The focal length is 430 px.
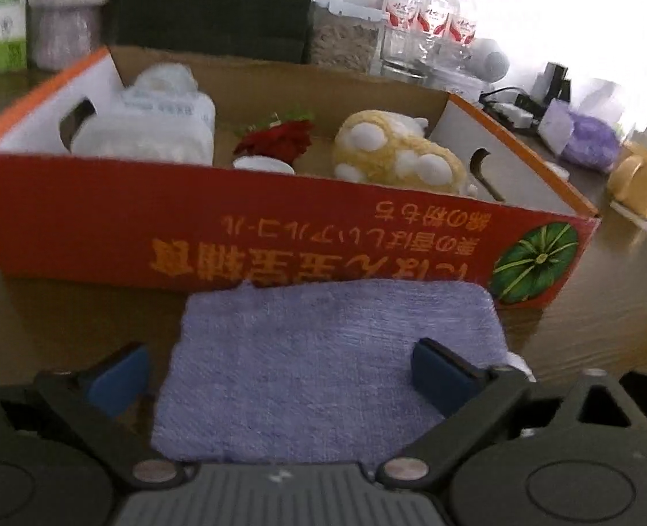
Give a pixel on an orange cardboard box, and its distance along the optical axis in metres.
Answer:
[227,229], 0.177 metres

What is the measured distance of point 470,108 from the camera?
14.04 inches

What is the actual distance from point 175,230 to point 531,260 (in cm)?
18.6

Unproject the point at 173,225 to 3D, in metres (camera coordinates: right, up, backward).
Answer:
(-0.063, 0.015, -0.172)

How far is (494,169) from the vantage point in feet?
1.05

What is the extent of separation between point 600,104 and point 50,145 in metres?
0.75

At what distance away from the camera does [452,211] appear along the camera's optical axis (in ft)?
0.62

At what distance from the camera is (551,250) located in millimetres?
219

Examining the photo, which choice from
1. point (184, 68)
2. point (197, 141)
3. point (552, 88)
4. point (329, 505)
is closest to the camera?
point (329, 505)

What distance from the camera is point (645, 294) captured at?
31.1 cm

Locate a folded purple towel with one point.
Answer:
(332,372)

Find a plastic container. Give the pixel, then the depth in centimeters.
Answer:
[148,124], 18.0 centimeters

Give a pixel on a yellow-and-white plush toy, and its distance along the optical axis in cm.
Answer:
[392,157], 28.9 cm

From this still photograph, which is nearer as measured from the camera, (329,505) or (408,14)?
(329,505)

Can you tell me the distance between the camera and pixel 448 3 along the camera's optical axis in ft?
2.00

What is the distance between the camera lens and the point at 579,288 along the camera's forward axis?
0.961 feet

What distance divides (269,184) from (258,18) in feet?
1.47

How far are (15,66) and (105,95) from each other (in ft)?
1.16

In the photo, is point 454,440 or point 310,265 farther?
point 310,265

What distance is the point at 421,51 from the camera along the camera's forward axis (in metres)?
0.62

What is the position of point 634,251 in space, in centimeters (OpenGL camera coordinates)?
(34.5, 0.7, -38.2)
